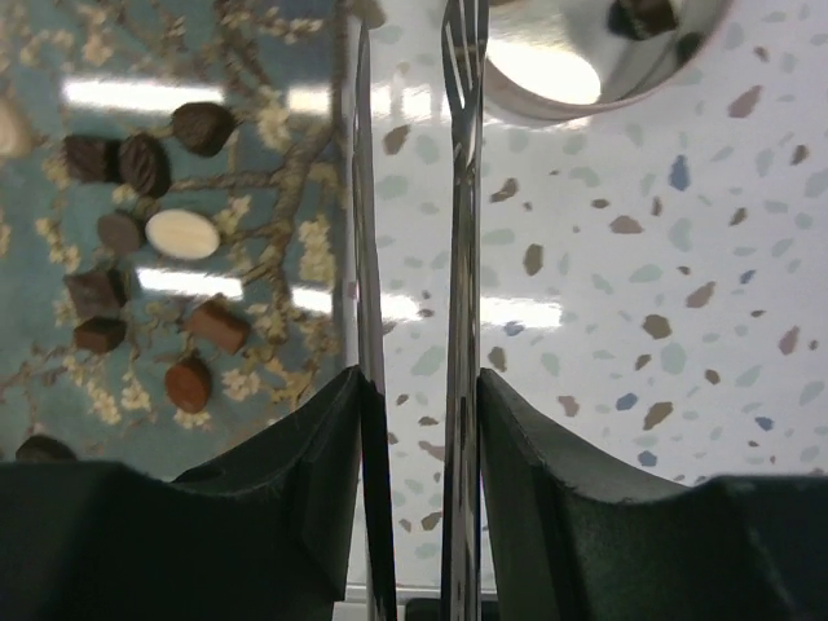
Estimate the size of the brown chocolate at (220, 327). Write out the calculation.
Actual span ≈ 3.5 cm
Edges: (195, 311), (243, 343)
Span in pixels = √((243 − 195)² + (343 − 311)²) = 58 px
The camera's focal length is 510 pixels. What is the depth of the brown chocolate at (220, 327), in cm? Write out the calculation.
Depth = focal length × actual span ÷ span in pixels = 510 × 3.5 ÷ 58 = 30.8 cm
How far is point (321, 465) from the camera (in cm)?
8.3
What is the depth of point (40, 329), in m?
0.330
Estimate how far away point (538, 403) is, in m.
0.359
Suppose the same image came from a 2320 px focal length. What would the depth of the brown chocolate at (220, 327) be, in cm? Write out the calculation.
Depth = focal length × actual span ÷ span in pixels = 2320 × 3.5 ÷ 58 = 140.0 cm
